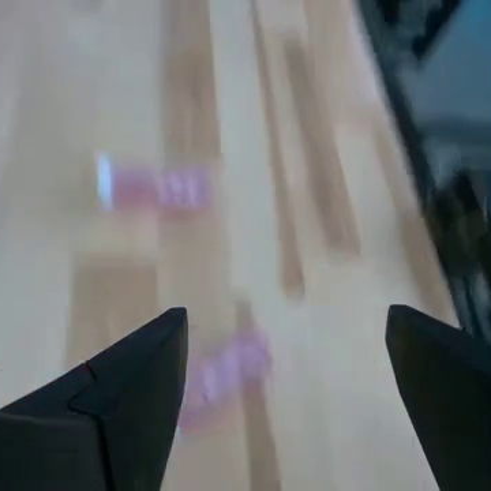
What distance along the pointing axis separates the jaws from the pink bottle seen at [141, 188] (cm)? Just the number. 18.2
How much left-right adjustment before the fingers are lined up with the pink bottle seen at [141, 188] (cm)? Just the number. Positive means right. -7.9
